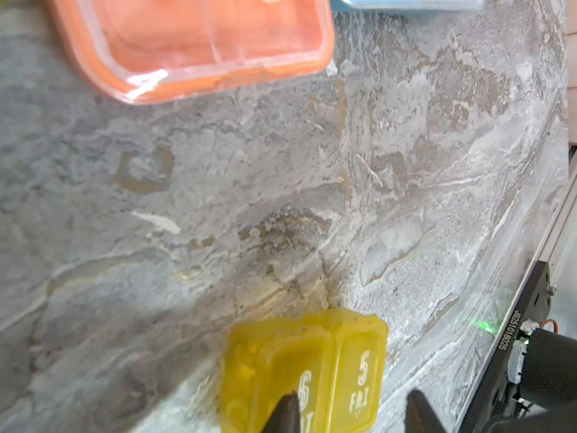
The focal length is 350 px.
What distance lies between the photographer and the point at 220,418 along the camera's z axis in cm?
11.8

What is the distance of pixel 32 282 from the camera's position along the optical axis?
0.288 feet

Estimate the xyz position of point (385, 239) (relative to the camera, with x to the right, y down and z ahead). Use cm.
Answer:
(4.8, 1.0, 16.3)

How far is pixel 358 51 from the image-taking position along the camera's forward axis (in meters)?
0.137

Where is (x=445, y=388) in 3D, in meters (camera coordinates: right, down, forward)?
(0.108, 0.111, 0.224)

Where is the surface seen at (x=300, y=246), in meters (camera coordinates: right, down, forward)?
(0.006, 0.011, 0.132)

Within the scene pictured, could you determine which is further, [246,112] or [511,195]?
[511,195]

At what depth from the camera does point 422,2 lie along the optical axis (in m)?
0.127

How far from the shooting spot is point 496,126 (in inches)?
8.93

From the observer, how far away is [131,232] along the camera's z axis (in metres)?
0.098

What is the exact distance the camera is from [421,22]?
16.0 centimetres

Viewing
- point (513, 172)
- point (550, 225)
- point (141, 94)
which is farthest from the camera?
point (550, 225)

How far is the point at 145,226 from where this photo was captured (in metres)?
0.100

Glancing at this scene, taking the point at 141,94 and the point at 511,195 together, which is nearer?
the point at 141,94

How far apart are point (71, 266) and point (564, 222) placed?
492 mm

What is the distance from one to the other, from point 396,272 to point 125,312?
4.76 inches

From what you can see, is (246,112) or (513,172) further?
(513,172)

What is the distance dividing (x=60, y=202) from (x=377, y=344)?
10.3 centimetres

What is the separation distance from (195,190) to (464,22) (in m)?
0.178

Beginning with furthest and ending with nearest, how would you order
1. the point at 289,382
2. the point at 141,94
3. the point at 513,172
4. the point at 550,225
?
the point at 550,225 > the point at 513,172 > the point at 289,382 > the point at 141,94

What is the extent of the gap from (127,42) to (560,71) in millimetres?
400

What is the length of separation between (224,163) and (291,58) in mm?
35

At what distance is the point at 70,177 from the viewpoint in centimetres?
8.9
